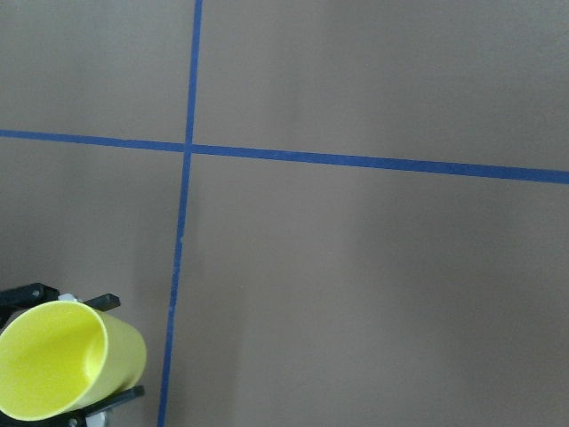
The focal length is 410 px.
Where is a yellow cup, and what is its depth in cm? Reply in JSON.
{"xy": [69, 355], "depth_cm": 31.5}
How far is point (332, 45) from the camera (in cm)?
39.7
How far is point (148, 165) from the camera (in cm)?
48.8
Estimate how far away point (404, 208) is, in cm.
37.1
